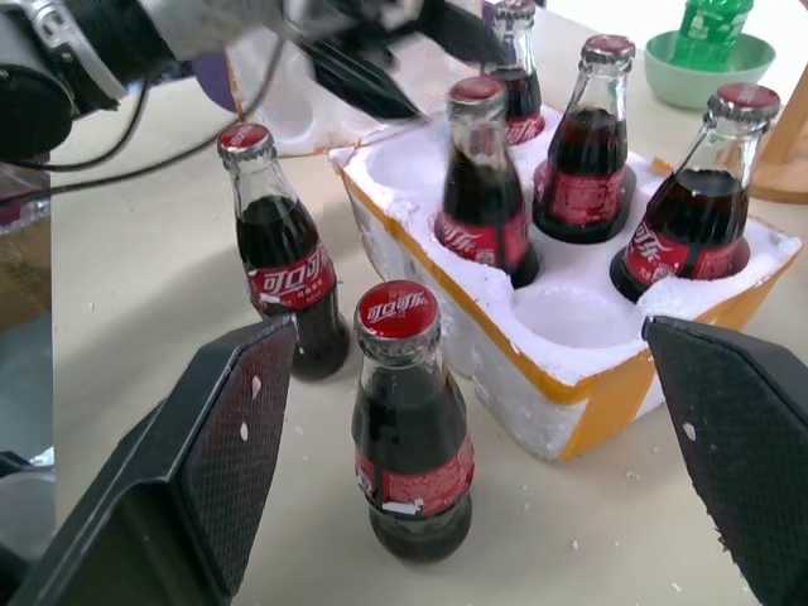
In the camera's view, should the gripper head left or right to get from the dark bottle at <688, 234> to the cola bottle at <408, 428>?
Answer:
left
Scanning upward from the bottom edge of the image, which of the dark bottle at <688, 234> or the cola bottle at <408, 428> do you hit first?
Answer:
the cola bottle
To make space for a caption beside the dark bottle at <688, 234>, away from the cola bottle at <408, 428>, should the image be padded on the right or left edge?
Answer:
right
